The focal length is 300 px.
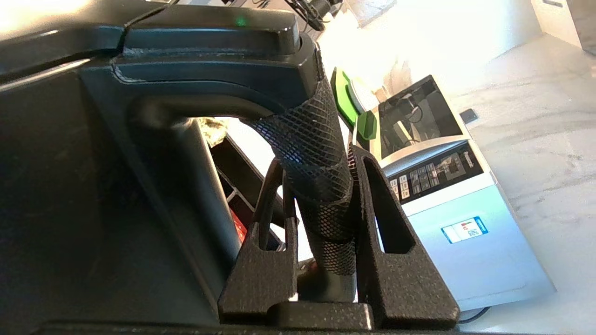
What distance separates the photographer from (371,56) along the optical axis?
1.411 meters

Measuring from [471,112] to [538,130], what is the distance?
287 mm

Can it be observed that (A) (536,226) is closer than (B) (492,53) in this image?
Yes

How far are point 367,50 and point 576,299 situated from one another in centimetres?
119.0

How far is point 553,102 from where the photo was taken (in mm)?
908

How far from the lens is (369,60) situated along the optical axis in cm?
142.3

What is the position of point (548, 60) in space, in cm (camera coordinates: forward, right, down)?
(104.6, 87.9, -38.7)

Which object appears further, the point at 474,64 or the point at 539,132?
the point at 474,64

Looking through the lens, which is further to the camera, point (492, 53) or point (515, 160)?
point (492, 53)

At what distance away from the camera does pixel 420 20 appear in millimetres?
1289

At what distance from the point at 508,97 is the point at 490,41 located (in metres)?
0.350

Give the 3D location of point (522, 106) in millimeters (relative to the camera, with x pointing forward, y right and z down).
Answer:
(981, 736, -210)

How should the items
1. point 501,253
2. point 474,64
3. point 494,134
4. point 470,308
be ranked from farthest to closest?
point 474,64, point 494,134, point 470,308, point 501,253

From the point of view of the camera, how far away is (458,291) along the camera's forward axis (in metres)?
0.608

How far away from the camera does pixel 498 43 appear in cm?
124.1

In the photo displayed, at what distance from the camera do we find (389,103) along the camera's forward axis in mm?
870

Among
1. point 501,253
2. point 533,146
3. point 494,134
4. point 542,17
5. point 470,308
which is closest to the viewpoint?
point 501,253

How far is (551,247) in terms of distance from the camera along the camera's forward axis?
0.630 meters

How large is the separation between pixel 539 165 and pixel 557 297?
1.231 ft

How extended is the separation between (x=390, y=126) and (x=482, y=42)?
0.840 m

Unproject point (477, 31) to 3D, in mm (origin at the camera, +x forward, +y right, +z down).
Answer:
(1246, 748, -581)

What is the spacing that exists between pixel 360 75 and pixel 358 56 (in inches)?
5.97

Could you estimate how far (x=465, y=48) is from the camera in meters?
1.290
